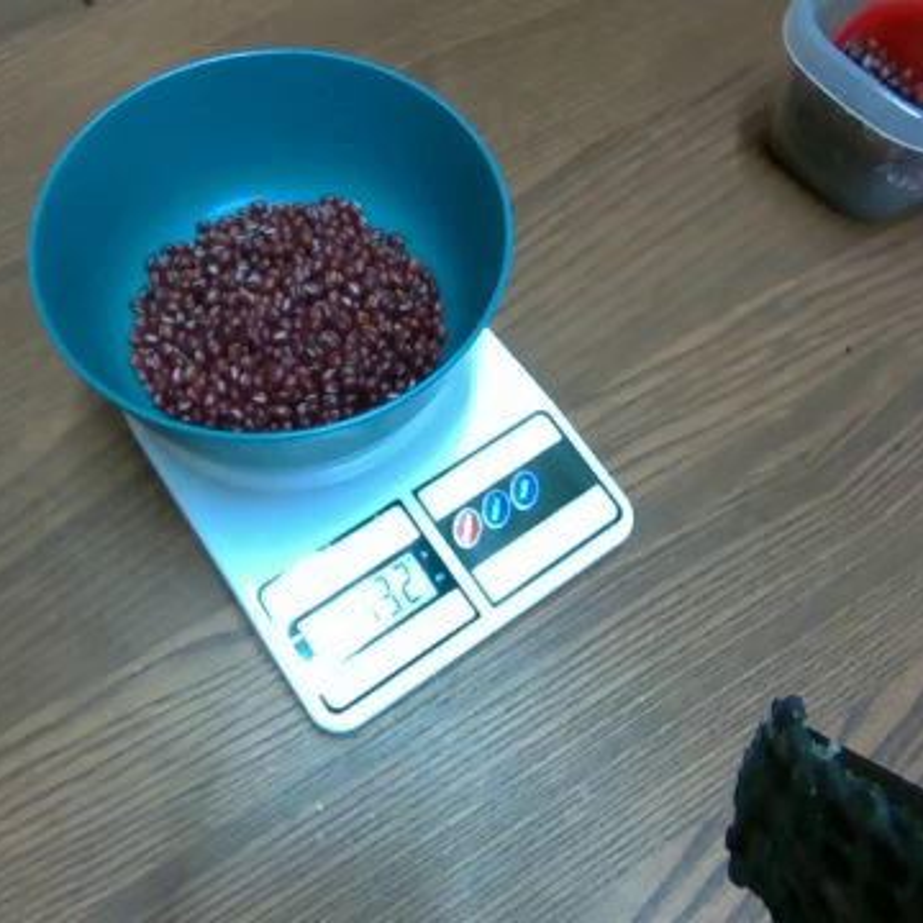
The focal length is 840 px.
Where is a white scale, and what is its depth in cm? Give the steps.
Pixel: (390, 549)
Endpoints: (231, 583), (539, 385)
Span in pixels = √((539 − 231)² + (583 − 385)²) = 366 px
Real span ≈ 15.2 cm
Distance = focal length × real span ÷ span in pixels = 840 × 15.2 ÷ 366 = 34.9 cm
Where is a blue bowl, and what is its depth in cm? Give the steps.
Pixel: (278, 124)
Endpoints: (98, 116), (444, 376)
Span in pixels = √((444 − 98)² + (376 − 116)²) = 433 px
Real span ≈ 16.3 cm
Distance = focal length × real span ÷ span in pixels = 840 × 16.3 ÷ 433 = 31.6 cm
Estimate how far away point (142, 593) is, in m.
0.34
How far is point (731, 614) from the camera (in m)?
0.34
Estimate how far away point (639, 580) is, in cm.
34.1
